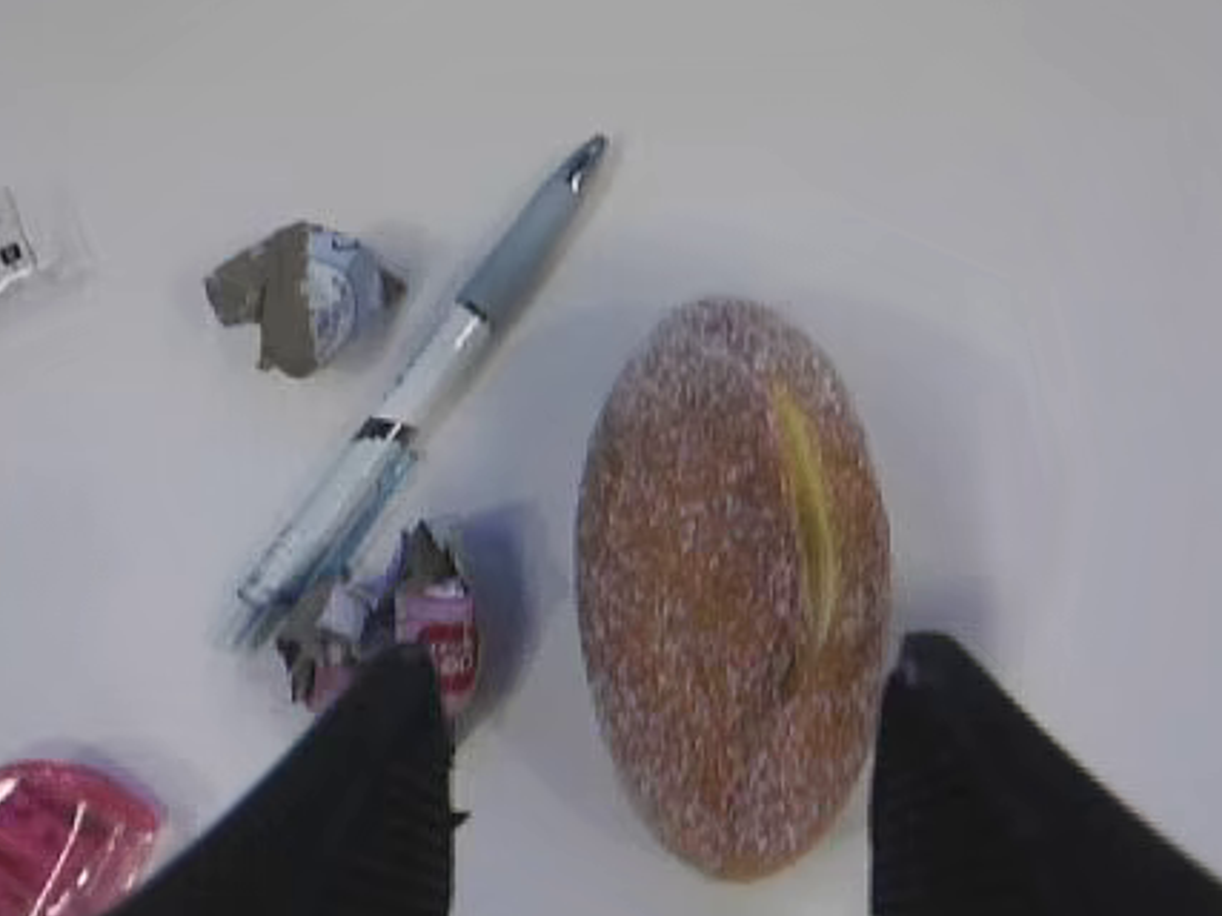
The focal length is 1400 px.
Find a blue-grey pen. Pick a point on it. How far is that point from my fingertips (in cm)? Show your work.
Where the fingertips would meet: at (650, 678), depth ≈ 12.1 cm
Blue-grey pen: at (324, 536), depth ≈ 32.2 cm
Ahead = object depth - fingertip depth = 32.2 - 12.1 = 20.1 cm
Right of the fingertips ≈ -7.7 cm
Down from the fingertips ≈ 1.0 cm
Total distance = √(ahead² + right² + down²) = √(20.1² + (-7.7)² + 1.0²) = 21.5 cm
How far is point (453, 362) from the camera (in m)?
0.332
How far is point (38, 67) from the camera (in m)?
0.385
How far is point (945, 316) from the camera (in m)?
0.330
